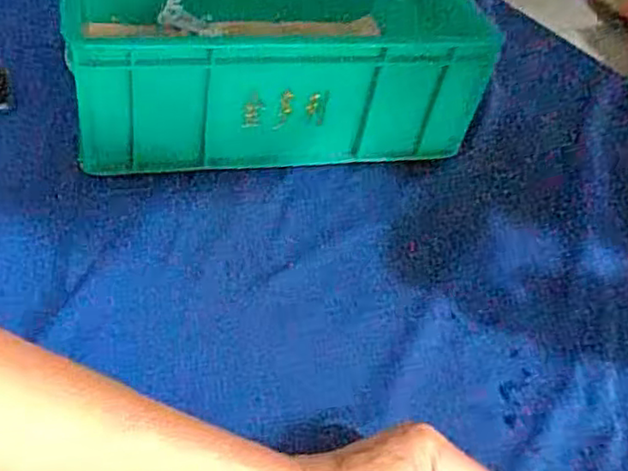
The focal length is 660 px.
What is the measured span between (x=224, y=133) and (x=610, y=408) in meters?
0.399

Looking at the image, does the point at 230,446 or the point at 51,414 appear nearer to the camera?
the point at 51,414

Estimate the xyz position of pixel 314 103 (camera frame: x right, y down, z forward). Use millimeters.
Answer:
(0, -127, 631)

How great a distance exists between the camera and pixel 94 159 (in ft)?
2.058

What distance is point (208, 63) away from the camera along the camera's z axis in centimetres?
56.1

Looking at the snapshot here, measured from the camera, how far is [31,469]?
0.323m

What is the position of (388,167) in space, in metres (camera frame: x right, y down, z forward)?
(0.077, -0.072, 0.699)

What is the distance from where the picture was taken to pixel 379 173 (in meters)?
0.690

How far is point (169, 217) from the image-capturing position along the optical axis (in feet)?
2.027

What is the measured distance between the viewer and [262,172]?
0.665 metres

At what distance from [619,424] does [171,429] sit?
345mm

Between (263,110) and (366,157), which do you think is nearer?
(263,110)

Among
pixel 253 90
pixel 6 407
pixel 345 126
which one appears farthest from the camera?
pixel 345 126

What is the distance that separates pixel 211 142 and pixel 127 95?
0.097 m

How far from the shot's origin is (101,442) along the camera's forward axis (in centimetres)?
34.0

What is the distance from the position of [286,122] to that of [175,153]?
11.3cm

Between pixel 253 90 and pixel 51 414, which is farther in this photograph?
pixel 253 90

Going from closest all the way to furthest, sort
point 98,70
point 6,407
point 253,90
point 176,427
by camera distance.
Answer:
point 6,407 → point 176,427 → point 98,70 → point 253,90

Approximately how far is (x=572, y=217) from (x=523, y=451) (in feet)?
0.843

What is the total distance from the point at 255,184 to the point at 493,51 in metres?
0.258

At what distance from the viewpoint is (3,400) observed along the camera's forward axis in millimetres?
313

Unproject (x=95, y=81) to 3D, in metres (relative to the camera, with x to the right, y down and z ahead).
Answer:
(-0.189, -0.134, 0.557)

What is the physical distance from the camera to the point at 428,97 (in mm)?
657
